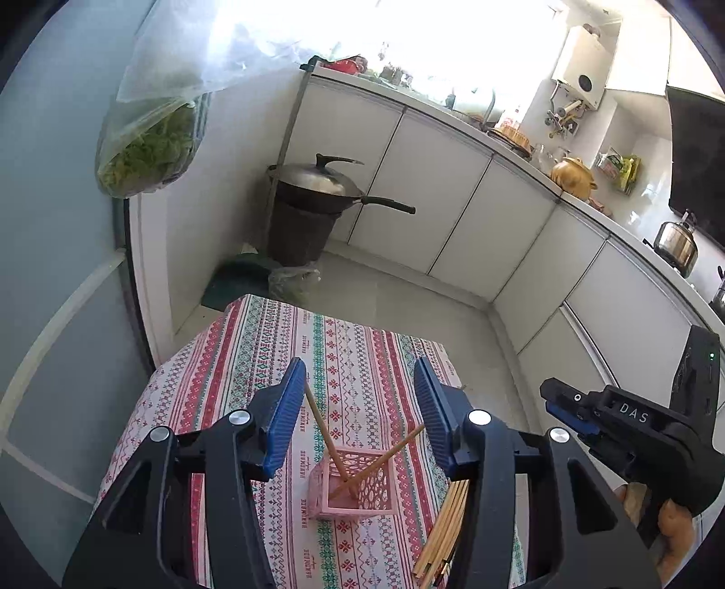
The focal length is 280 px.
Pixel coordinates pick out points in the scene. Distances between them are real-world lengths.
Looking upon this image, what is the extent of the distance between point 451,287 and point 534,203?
59.5 centimetres

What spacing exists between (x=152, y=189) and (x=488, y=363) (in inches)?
48.97

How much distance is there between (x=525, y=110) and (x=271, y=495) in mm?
2026

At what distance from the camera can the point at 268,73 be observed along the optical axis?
1.788 ft

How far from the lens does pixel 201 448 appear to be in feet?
0.213

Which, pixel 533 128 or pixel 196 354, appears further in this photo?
pixel 533 128

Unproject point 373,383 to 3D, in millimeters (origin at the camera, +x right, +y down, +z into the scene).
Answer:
(19, 153, 474)

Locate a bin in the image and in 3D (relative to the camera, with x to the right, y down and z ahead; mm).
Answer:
(318, 190), at (-132, -321, 797)

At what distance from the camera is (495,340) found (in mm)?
1266

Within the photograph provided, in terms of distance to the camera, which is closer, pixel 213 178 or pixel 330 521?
pixel 330 521

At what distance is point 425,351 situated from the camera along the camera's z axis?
591mm

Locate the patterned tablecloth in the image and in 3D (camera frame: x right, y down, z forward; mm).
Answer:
(271, 344), at (-156, 84, 461)

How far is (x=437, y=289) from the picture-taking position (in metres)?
1.369

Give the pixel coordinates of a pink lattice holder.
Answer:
(358,486)

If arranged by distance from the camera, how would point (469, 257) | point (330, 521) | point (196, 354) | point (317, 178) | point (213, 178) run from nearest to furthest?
point (330, 521) → point (196, 354) → point (213, 178) → point (317, 178) → point (469, 257)

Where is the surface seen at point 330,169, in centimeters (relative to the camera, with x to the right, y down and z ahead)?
(-11.0, -44.2, 90.4)

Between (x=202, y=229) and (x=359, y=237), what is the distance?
728mm

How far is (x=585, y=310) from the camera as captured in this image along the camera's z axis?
76.4 centimetres

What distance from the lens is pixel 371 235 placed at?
1.221 m

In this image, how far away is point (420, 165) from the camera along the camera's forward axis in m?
1.019
